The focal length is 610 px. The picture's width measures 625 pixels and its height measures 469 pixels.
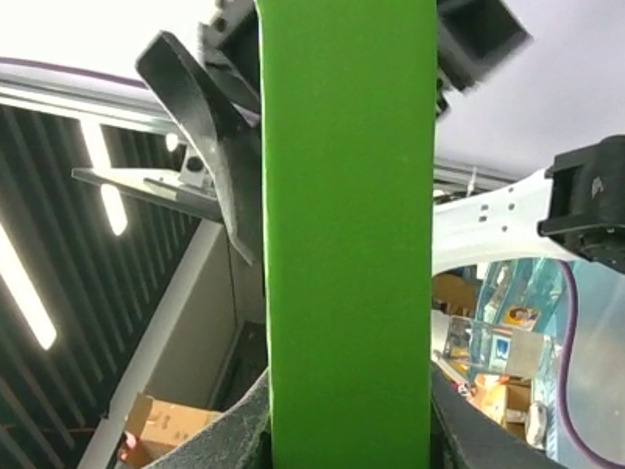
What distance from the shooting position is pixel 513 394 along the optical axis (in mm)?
938

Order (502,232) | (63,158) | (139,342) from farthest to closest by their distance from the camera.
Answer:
(139,342) → (63,158) → (502,232)

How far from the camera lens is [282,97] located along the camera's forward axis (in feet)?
0.276

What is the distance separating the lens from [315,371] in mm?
88

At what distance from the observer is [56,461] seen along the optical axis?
11.974 feet

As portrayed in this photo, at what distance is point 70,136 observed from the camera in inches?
133.97

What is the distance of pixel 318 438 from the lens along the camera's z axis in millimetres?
89

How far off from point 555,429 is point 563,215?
46.0 centimetres

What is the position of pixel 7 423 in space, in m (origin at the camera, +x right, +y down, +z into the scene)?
(-1.659, 1.030, 3.362)

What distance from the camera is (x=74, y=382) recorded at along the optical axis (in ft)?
12.215

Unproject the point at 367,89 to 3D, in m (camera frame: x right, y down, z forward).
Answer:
(0.007, -0.019, 0.083)

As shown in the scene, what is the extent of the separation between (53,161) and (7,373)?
116.1 centimetres

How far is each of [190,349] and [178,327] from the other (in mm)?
225

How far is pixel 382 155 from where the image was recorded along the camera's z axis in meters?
0.084

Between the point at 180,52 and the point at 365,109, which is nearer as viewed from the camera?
the point at 365,109

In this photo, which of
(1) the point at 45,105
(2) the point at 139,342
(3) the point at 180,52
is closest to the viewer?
(3) the point at 180,52

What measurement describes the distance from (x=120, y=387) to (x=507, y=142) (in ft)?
11.506

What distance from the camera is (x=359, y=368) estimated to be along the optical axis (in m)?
0.088

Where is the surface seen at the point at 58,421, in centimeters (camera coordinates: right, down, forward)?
(-150.3, 111.3, 364.6)

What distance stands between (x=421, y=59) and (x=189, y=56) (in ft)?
0.634

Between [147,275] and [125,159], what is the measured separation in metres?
0.840

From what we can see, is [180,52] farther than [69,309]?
No

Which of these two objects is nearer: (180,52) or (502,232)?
(180,52)
